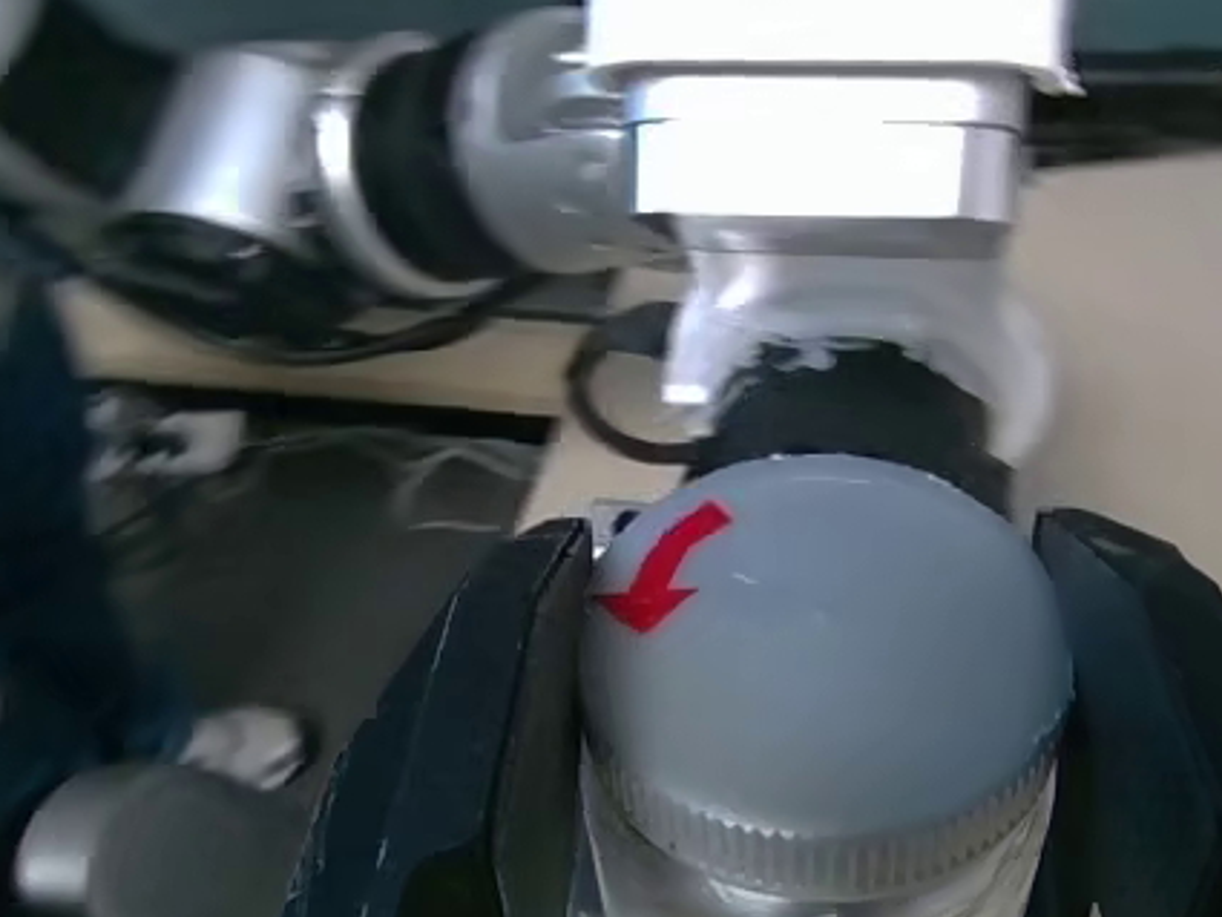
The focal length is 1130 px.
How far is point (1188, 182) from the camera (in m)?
0.613
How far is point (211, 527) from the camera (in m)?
1.273
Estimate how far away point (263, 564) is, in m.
1.229
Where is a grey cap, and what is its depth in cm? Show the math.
Pixel: (823, 659)
Edges: (582, 676), (1071, 676)
Span in pixels = 1071 - 582 = 489 px
True span: about 5.1 cm
Distance from the camera = focal length * true span / span in pixels = 1130 * 5.1 / 489 = 11.8 cm
